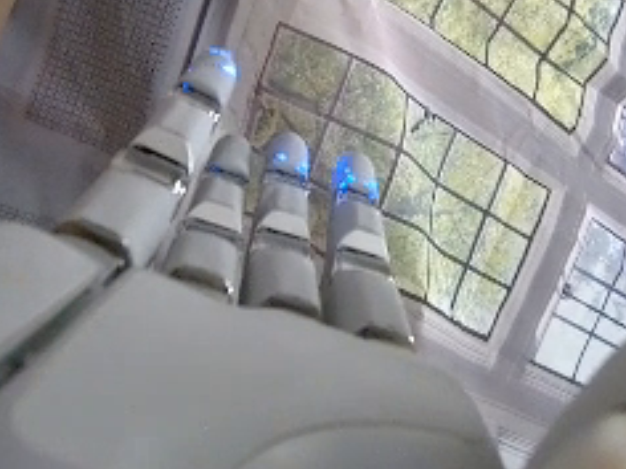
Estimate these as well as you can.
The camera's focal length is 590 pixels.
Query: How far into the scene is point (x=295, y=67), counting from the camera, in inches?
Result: Estimated at 20.0 in.
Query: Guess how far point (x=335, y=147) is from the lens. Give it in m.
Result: I'd estimate 0.514 m.
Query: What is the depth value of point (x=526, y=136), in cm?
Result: Its depth is about 59.6 cm.
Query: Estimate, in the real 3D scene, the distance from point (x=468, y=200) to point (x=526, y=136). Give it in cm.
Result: That's roughly 9.2 cm.
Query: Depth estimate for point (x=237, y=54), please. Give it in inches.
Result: It's 20.5 in away.
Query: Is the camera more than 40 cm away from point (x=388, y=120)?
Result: yes
